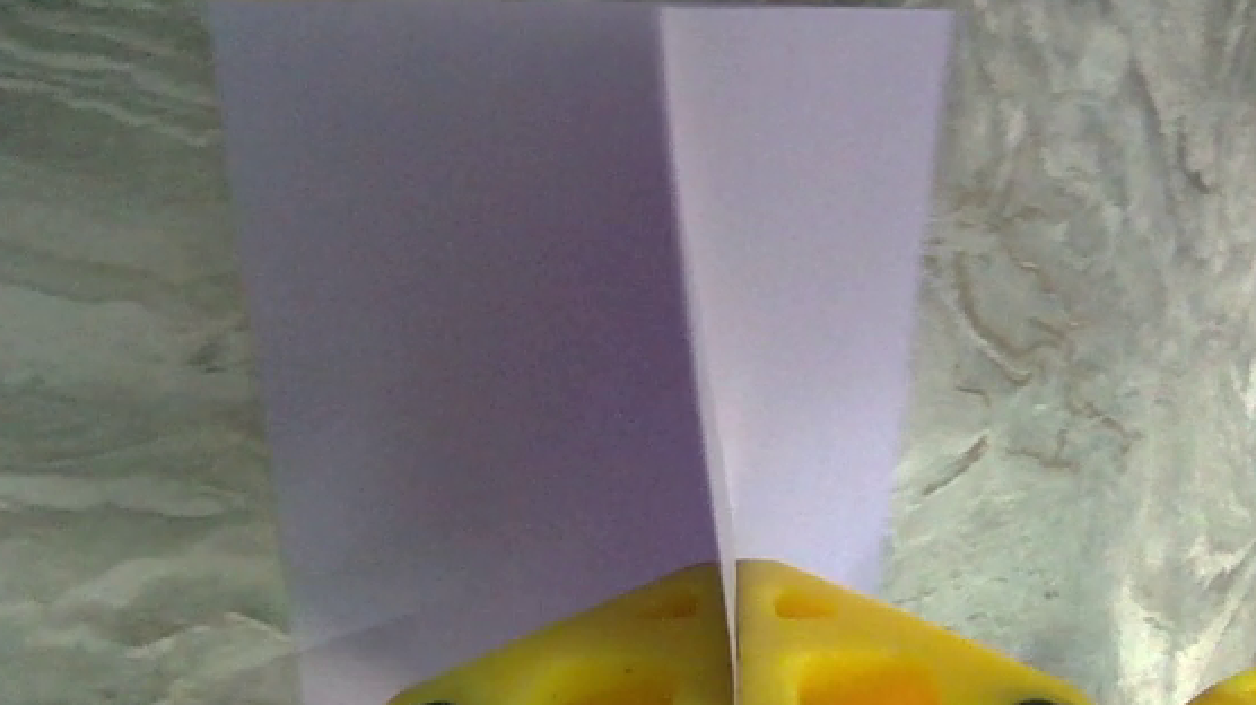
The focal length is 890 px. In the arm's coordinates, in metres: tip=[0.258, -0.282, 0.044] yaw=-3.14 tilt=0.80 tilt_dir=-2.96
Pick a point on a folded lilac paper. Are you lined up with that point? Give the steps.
Folded lilac paper: pixel (574, 349)
Going straight down, the gripper lands at: (562, 501)
Gap right in the image ≈ 0.003 m
Gap up in the image ≈ 0.020 m
Image right, in the arm's axes = (cos(yaw), sin(yaw)) = (cos(-3.14), sin(-3.14)) = (-1.000, -0.002)
Image up, in the arm's axes = (-sin(yaw), cos(yaw)) = (0.002, -1.000)
Move = gap right × image right + gap up × image up = 0.003 × (-1.000, -0.002) + 0.020 × (0.002, -1.000) = (-0.003, -0.020) m
Goal = tip + move = (0.258, -0.282) + (-0.003, -0.020) = (0.255, -0.302) m
Length of the move = √((-0.003)² + (-0.020)²) = 0.02022 m
Lined up (within 0.02 m)? 0.02022 ≥ 0.02, so no
